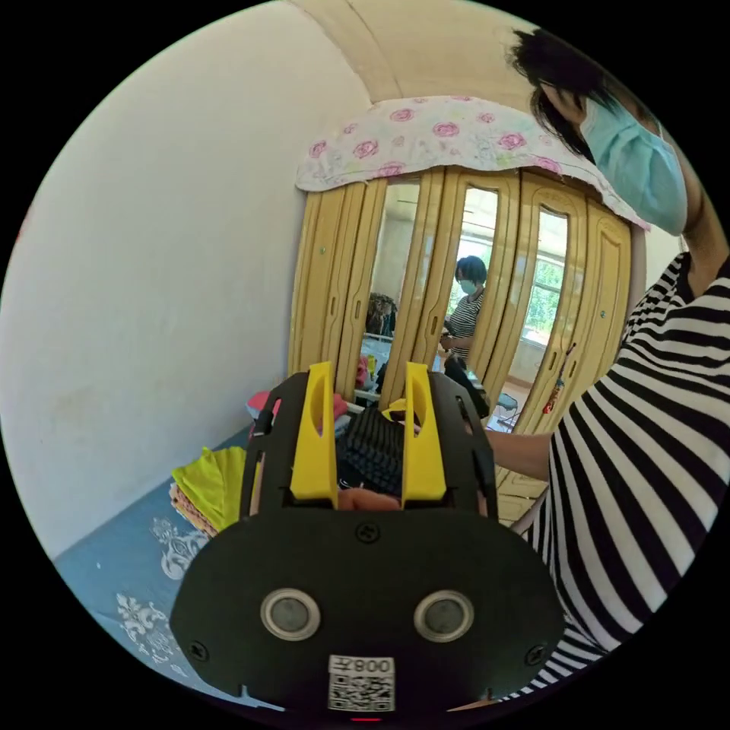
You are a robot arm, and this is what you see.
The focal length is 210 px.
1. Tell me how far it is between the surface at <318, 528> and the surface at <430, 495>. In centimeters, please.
Around 3.7 cm
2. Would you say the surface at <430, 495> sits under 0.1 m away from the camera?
Yes
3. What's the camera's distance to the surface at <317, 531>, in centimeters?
Around 4.7 cm
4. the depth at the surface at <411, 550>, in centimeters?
Around 4.3 cm
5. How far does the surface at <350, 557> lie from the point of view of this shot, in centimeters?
Around 4.2 cm
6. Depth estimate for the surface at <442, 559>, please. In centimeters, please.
Around 4.1 cm
